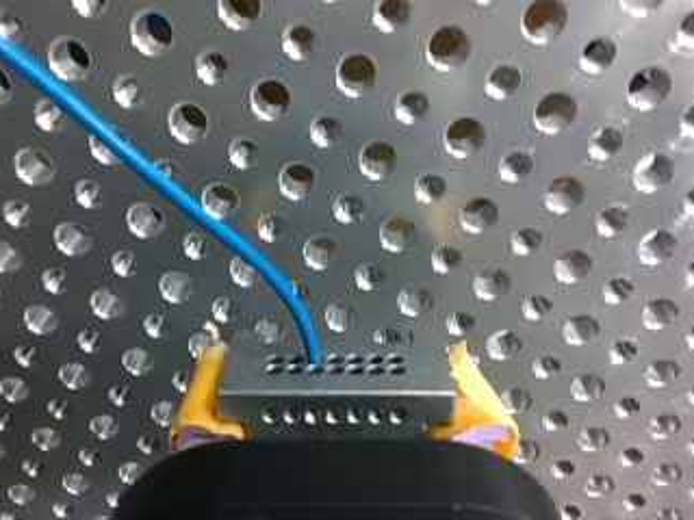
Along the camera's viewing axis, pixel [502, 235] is 16.4 cm out.
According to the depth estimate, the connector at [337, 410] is 11.1 cm from the camera.
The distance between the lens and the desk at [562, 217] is 16.2 cm.
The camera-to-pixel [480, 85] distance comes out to 14.7 cm.
